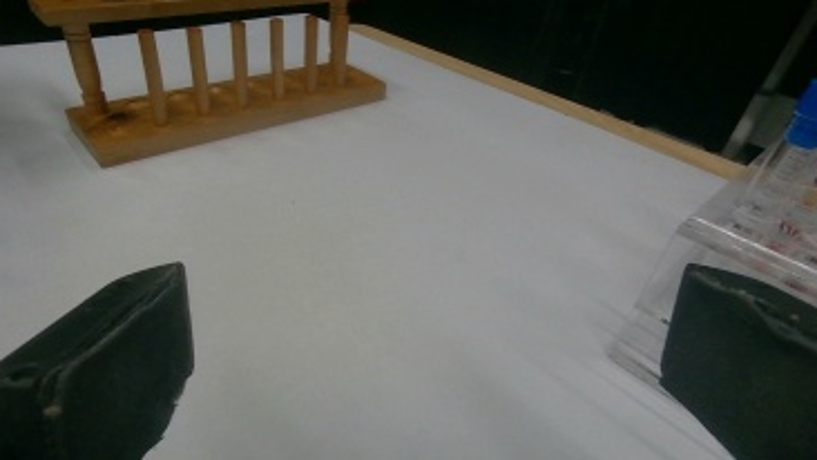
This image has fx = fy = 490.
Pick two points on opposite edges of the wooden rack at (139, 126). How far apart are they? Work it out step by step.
Physical size ≈ 20.0 cm
Edge pixels: (77, 79), (347, 29)
Apparent size = √((347 - 77)² + (79 - 29)²) = 275 px
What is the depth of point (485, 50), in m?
1.598
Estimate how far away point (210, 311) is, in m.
0.218
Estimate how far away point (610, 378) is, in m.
0.208
